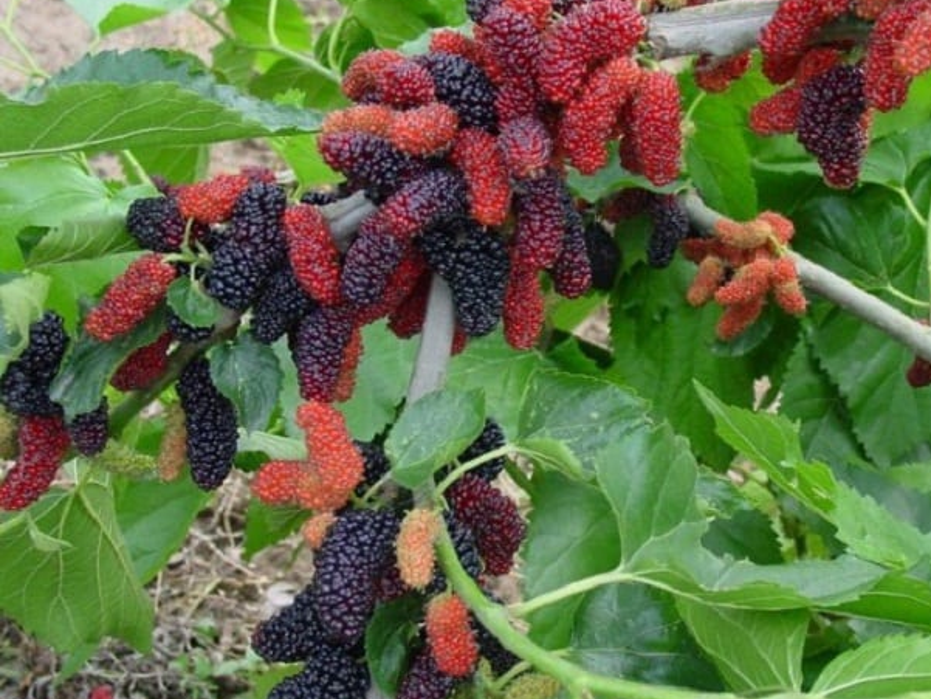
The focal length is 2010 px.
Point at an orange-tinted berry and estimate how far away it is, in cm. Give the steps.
Pixel: (130, 298)
Endpoints: (92, 337), (166, 262)
Apparent size = √((166 − 92)² + (337 − 262)²) = 105 px
Real size ≈ 2.0 cm
Distance = focal length × real size ÷ apparent size = 2010 × 2.0 ÷ 105 = 38.3 cm
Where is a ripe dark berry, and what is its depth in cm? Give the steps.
Pixel: (206, 425)
Endpoints: (197, 357), (216, 487)
Apparent size = √((216 − 197)² + (487 − 357)²) = 131 px
Real size ≈ 2.6 cm
Distance = focal length × real size ÷ apparent size = 2010 × 2.6 ÷ 131 = 39.9 cm
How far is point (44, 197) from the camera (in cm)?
48.4
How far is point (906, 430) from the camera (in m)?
0.578
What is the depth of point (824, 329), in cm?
57.9
